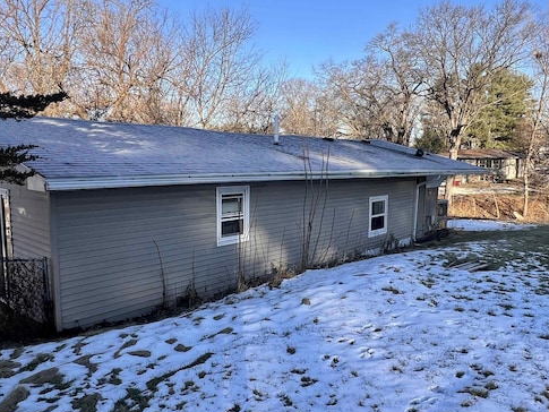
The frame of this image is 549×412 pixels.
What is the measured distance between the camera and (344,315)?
5359 mm

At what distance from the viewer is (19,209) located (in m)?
7.16

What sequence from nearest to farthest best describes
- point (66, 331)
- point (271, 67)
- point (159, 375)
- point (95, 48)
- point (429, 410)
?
point (429, 410), point (159, 375), point (66, 331), point (95, 48), point (271, 67)

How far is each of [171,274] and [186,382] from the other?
3583mm

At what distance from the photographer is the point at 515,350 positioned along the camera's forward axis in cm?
426

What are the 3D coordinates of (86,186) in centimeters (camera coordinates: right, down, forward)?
(-246, -26, 577)

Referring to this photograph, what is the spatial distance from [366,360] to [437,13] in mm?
33124

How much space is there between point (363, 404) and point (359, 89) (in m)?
33.6

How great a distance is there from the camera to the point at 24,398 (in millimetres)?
3997

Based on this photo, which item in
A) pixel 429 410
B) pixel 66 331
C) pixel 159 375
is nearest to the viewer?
pixel 429 410

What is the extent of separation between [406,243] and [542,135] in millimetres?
16541

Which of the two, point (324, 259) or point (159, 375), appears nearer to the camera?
point (159, 375)

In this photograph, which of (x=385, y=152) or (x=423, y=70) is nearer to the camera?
(x=385, y=152)

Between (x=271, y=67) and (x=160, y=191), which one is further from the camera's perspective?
(x=271, y=67)

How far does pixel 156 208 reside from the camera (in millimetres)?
7240

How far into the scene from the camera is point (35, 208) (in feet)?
21.7

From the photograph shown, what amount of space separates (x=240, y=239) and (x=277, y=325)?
3530 mm

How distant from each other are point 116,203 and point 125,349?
2.45 m

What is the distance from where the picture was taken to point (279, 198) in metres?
9.41

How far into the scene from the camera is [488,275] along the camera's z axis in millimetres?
7141

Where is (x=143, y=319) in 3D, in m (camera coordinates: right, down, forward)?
(-2.09, 1.81, 7.00)

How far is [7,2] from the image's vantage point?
21.5m

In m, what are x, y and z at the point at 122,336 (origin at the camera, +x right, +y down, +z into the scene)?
(-1.92, 1.65, 5.54)
